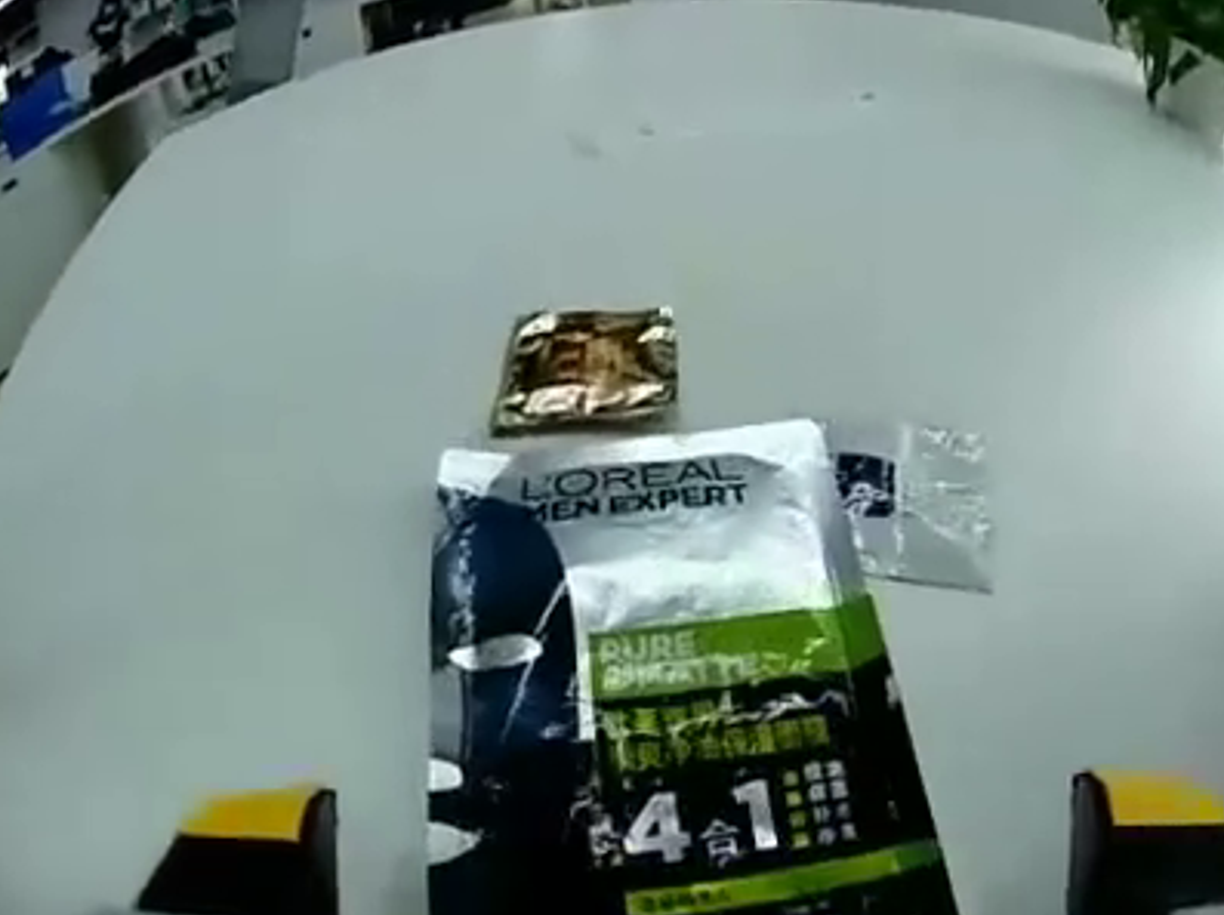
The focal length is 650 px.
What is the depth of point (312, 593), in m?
0.169
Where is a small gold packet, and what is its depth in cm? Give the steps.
Pixel: (581, 368)
Endpoints: (502, 373), (672, 368)
Size in the image = sqrt((672 - 502)^2 + (373 - 368)^2) = 170 px
True size: about 6.2 cm
Distance from the camera = focal length * true size / size in the image = 650 * 6.2 / 170 = 23.7 cm
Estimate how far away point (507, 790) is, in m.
0.136
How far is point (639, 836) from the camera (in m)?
0.131
